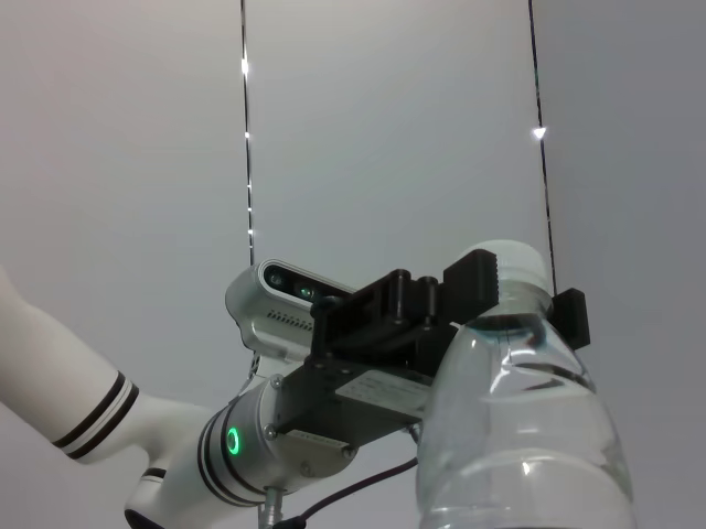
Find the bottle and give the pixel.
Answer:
[519,440]

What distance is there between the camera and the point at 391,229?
85.6 centimetres

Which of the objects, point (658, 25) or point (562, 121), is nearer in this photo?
point (658, 25)

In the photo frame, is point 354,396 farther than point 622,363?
No

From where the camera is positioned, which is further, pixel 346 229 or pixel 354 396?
pixel 346 229

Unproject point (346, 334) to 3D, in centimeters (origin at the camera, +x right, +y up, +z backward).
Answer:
(-0.6, -2.9, -28.3)

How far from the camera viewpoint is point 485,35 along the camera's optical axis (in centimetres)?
92.8

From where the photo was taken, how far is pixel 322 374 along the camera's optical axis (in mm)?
303

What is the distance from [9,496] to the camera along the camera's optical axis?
0.70 meters

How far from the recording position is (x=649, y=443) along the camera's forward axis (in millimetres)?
739

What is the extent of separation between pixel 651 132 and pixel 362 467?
504 millimetres

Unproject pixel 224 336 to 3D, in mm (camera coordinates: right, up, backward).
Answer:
(-159, -83, -784)

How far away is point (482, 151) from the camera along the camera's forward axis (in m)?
0.90

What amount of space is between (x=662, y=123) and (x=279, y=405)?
1.798ft

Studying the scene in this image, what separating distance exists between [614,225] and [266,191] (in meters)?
0.42

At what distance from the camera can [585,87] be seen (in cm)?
83.5

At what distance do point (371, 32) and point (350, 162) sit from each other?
18.1 cm

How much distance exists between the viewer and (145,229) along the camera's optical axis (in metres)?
0.78
